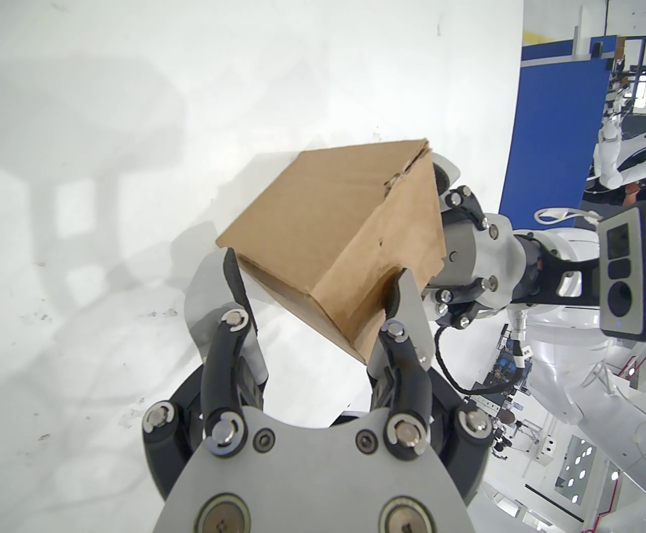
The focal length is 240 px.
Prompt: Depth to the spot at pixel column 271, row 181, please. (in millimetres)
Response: 143 millimetres.

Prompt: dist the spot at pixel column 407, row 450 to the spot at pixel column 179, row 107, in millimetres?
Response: 148 millimetres.

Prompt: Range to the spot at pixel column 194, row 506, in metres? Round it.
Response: 0.05 metres.

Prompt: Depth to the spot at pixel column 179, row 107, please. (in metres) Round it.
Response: 0.10 metres.

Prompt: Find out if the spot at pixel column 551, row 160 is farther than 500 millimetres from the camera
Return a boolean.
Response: True

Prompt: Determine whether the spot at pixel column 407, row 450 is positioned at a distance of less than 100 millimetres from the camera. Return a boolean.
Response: True

